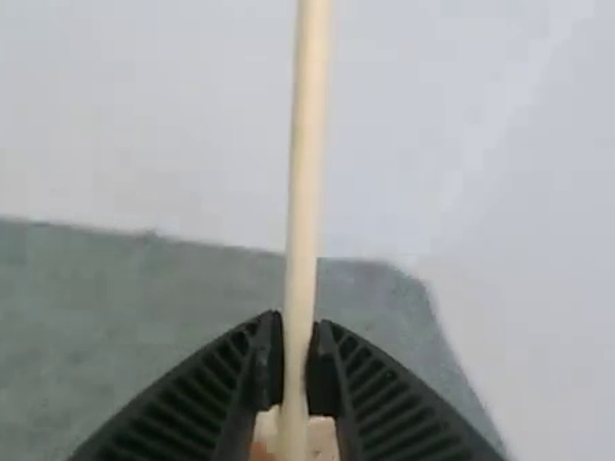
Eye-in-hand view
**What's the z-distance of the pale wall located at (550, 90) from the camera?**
0.56 meters

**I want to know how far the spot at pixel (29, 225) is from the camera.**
0.56 meters

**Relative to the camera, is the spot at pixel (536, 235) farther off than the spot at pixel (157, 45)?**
yes

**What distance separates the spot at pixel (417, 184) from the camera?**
0.65 meters

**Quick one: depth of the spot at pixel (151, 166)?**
0.56 meters

